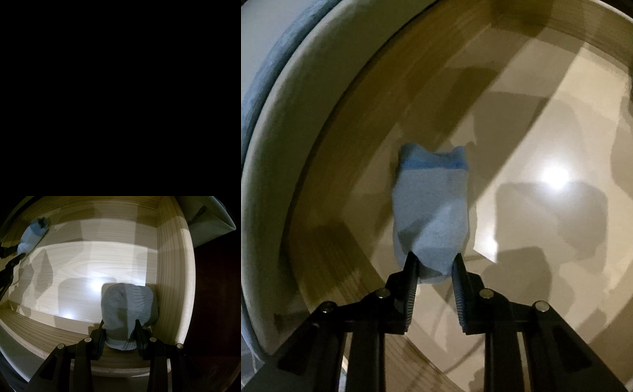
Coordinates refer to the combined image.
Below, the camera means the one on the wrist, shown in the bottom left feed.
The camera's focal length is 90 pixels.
the grey sock near column 128, row 307 depth estimate = 9.8 cm
sensor-to-spot at pixel column 112, row 223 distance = 14.5 cm
straight-line distance the grey sock near column 128, row 307 to the spot at pixel column 141, row 232 = 16.0 cm
measured depth of the spot at pixel column 99, row 247 = 15.1 cm
camera range to the spot at pixel column 179, row 340 = 7.5 cm
excess range of the spot at pixel column 141, row 232 relative to the spot at pixel column 105, row 295 = 4.8 cm
